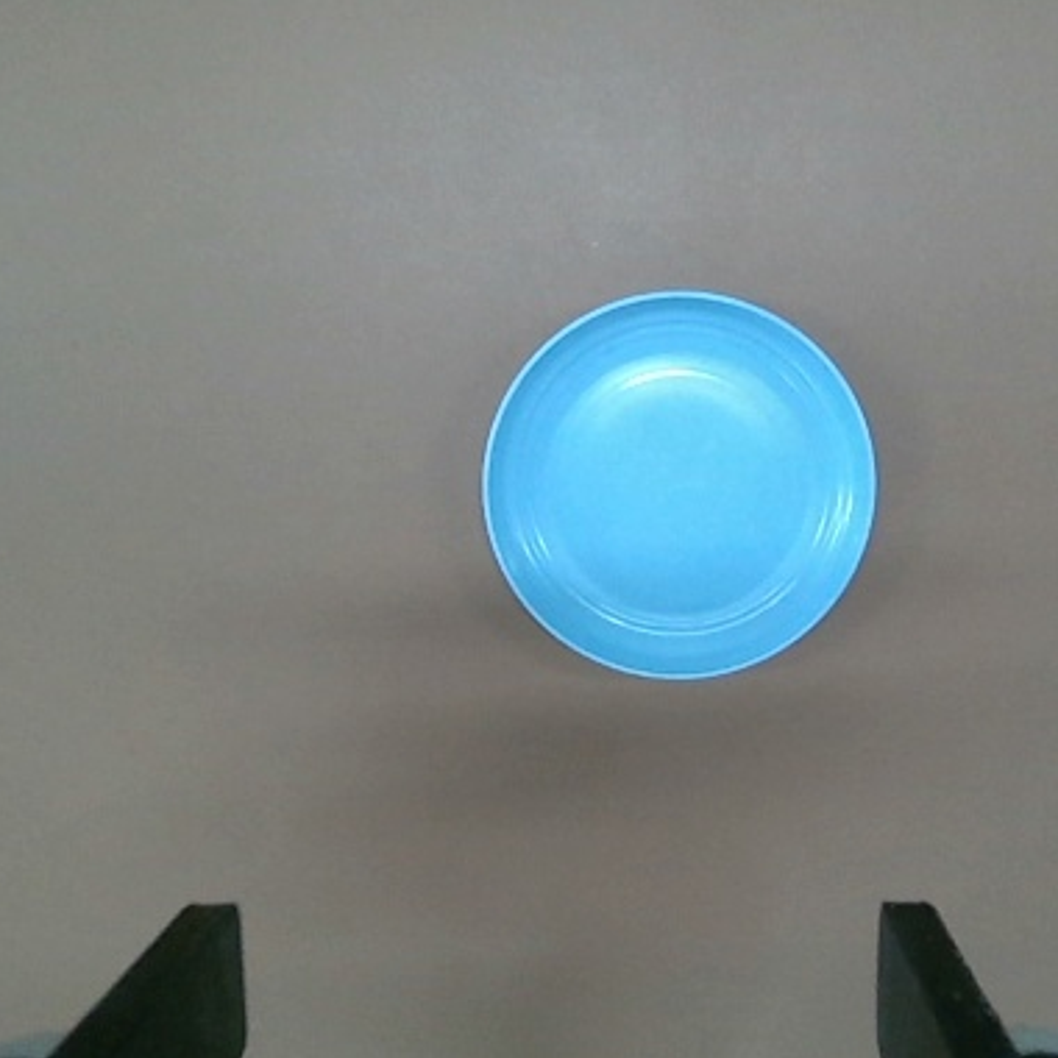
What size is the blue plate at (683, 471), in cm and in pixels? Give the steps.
Actual size ≈ 19.6 cm
Opposite edges: (485, 485), (872, 485)
Apparent size = 872 − 485 = 387 px
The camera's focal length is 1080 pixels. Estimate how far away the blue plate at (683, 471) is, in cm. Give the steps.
Depth = focal length × actual size / apparent size = 1080 × 19.6 / 387 = 54.7 cm
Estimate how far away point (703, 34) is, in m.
0.535
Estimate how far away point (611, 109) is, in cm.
54.1
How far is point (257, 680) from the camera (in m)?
0.584
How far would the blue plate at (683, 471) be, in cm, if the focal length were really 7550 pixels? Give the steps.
Depth = focal length × actual size / apparent size = 7550 × 19.6 / 387 = 382.4 cm
